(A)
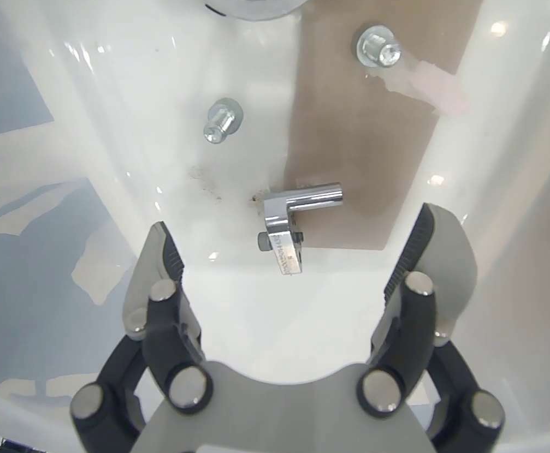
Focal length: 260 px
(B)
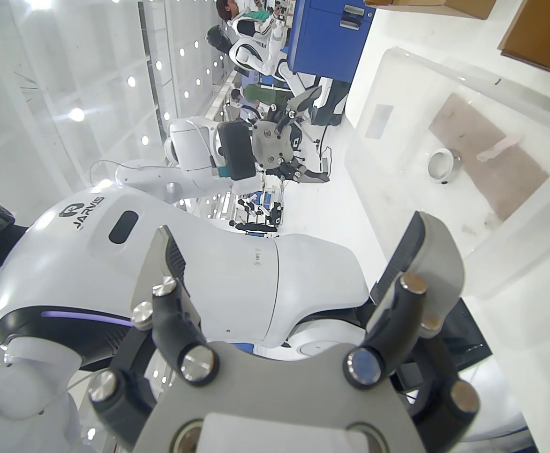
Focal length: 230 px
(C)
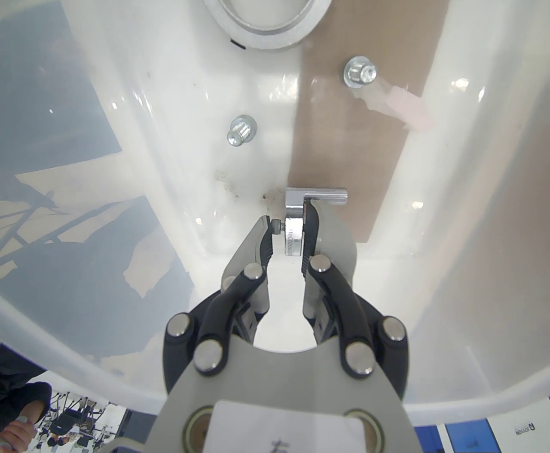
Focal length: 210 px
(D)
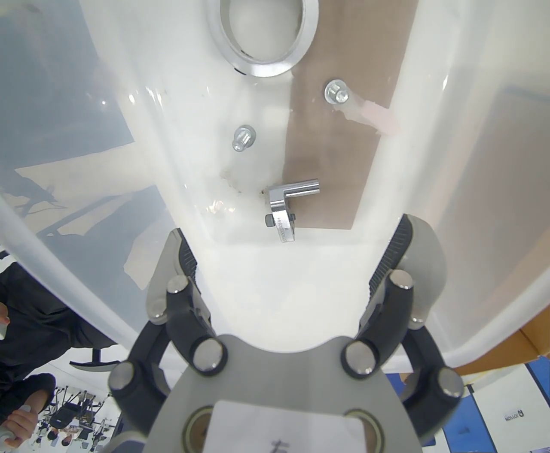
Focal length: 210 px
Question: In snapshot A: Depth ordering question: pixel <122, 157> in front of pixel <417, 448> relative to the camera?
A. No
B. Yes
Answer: A

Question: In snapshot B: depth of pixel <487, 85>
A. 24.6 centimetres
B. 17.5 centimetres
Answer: A

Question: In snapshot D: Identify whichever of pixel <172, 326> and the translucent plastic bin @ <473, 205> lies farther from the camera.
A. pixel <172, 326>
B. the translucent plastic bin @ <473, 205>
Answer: B

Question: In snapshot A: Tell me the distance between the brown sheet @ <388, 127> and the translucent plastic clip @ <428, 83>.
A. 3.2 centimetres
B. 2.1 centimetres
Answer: B

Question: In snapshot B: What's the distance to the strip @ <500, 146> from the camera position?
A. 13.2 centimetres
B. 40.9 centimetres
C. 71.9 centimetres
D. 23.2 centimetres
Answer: D

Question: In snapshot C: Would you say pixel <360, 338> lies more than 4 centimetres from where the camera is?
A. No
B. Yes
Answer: B

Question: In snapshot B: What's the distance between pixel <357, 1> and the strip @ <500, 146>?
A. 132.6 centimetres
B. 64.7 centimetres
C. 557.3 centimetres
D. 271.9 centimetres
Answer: A

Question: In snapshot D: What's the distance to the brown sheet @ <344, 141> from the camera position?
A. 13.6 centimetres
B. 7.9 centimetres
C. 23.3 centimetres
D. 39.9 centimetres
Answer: A

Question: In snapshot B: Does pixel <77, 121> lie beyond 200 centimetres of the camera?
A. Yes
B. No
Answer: A

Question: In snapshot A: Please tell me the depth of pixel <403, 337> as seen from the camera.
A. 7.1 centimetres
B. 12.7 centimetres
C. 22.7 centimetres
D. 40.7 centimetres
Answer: A

